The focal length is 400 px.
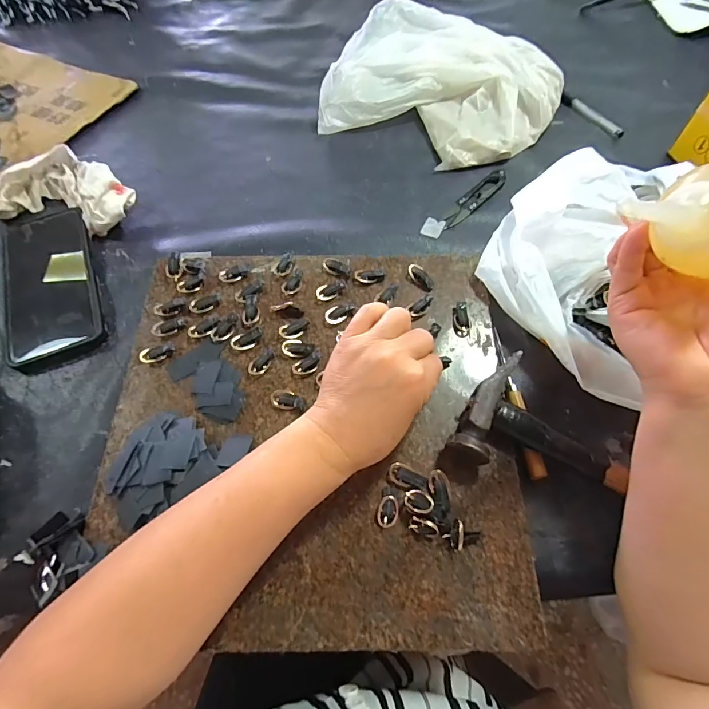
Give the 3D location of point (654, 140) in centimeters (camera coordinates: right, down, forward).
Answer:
(35.5, -25.3, 46.7)

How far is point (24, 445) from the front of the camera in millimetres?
321

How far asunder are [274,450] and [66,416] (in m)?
0.210

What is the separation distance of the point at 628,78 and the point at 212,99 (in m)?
0.570

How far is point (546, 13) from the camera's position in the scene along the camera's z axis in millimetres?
620

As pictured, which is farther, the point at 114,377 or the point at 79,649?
the point at 114,377

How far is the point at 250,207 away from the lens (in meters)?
0.431

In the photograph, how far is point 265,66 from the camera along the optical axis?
569 millimetres

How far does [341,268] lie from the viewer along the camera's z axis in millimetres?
352

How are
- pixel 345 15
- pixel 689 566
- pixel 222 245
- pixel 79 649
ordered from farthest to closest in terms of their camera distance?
pixel 345 15 → pixel 222 245 → pixel 689 566 → pixel 79 649

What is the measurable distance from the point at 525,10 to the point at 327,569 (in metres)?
0.812

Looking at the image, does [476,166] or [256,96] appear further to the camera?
[256,96]

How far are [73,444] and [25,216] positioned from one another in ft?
0.898

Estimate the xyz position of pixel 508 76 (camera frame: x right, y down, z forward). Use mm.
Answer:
(174, -313, 449)

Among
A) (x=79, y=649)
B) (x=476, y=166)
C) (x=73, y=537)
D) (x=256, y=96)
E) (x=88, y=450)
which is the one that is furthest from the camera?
(x=256, y=96)

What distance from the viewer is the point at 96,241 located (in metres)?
0.407

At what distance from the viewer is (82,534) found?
272 millimetres

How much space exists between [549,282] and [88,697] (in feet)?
1.213

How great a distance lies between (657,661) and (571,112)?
22.26 inches

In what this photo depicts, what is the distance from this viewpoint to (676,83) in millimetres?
533

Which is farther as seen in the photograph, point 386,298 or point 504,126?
point 504,126

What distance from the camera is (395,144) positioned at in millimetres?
476

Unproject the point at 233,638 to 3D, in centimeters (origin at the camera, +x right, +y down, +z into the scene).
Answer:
(-7.3, 17.1, 24.5)
